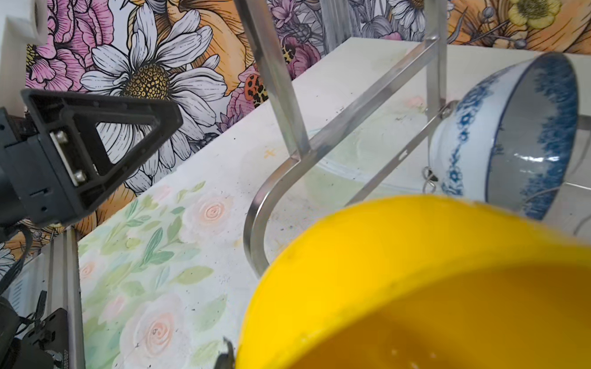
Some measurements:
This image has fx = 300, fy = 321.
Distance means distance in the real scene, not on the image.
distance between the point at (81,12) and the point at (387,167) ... 51.4 cm
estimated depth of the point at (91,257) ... 45.1 cm
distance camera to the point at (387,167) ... 28.7 cm
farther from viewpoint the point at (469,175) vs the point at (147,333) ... The point at (147,333)
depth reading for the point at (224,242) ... 39.3 cm
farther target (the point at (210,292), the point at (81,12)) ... The point at (81,12)
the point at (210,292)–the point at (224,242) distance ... 7.0 cm
